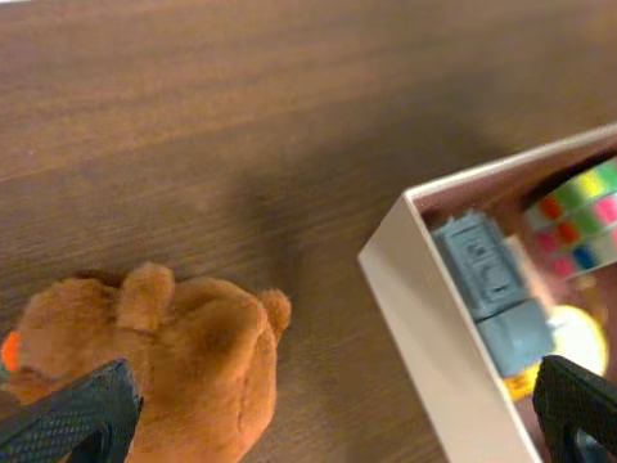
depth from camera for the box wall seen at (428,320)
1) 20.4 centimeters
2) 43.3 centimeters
1
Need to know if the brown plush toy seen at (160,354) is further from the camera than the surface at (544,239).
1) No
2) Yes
1
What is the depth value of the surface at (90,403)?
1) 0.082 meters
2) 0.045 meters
1
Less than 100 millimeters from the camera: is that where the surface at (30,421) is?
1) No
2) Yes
2
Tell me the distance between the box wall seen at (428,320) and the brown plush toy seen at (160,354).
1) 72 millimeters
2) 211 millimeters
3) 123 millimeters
3
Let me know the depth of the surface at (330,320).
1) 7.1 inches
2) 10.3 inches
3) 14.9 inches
2
